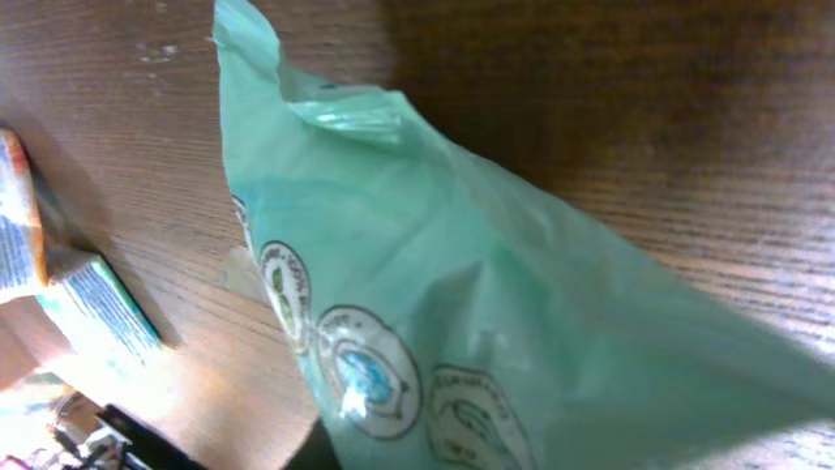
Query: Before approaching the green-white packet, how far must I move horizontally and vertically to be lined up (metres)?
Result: Move 0.003 m right and 0.038 m up to align with the green-white packet.
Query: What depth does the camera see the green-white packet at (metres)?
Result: I'd estimate 0.062 m.
